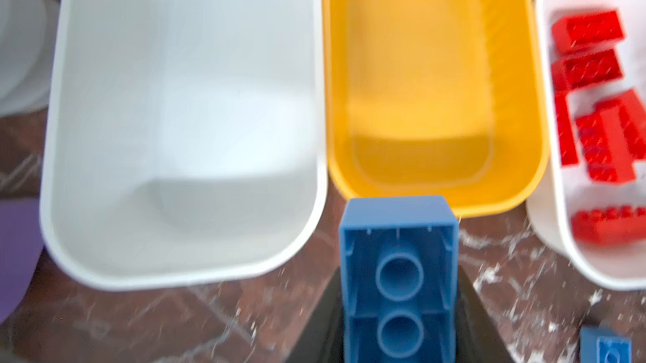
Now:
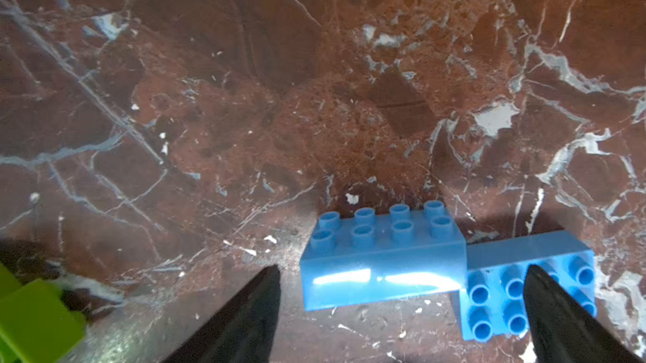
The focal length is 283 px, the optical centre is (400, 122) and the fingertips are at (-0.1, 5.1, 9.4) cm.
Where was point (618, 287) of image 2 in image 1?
out of view
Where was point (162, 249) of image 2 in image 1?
out of view
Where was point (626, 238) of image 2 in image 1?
[526, 329]
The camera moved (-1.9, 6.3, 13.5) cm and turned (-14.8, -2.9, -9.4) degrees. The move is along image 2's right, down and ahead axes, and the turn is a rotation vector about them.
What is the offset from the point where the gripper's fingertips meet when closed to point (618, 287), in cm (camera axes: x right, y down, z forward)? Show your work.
In image 1: out of view, so can't triangulate
Depth ≈ 15.4 cm
Right of the camera ≈ 11.8 cm
Down from the camera ≈ 8.4 cm
Offset = (right, down, depth) − fingertips = (11.8, 8.4, 15.4) − (-0.1, 5.1, 9.4) = (11.9, 3.3, 6.0) cm
Is that point where the fingertips would close? no
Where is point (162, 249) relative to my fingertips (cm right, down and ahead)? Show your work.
In image 1: out of view, so can't triangulate
Depth ≈ 13.1 cm
Right of the camera ≈ -11.0 cm
Down from the camera ≈ 5.5 cm
Offset = (right, down, depth) − fingertips = (-11.0, 5.5, 13.1) − (-0.1, 5.1, 9.4) = (-10.9, 0.4, 3.7) cm
Is that point where the fingertips would close? no
